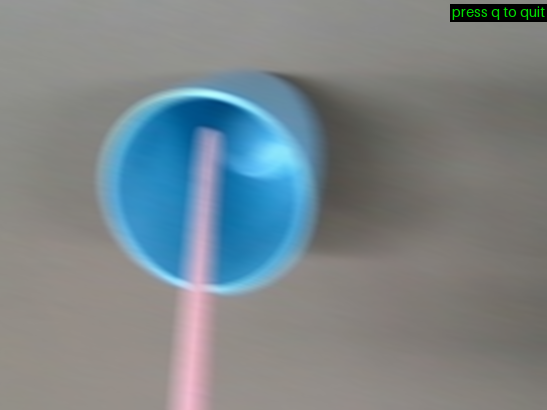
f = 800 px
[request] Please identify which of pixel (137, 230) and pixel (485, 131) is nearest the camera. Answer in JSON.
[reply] {"answer": "pixel (137, 230)"}
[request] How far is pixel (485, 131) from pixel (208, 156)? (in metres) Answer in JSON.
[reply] {"answer_m": 0.141}
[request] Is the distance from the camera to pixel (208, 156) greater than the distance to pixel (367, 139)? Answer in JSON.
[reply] {"answer": false}
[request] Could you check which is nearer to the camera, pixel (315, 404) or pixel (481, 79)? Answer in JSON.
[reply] {"answer": "pixel (481, 79)"}
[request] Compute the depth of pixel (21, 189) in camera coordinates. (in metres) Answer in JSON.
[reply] {"answer_m": 0.431}
